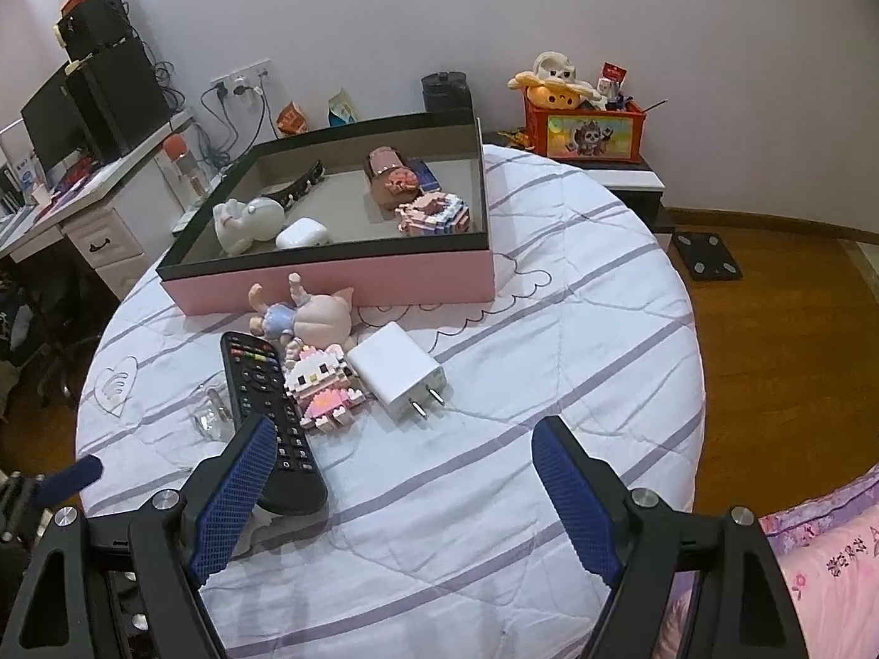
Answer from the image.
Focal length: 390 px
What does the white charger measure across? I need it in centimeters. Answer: Around 5.4 centimeters
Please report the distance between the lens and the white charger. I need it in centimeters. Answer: Around 22.6 centimeters
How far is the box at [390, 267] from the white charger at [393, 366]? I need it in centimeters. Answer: Around 7.0 centimeters
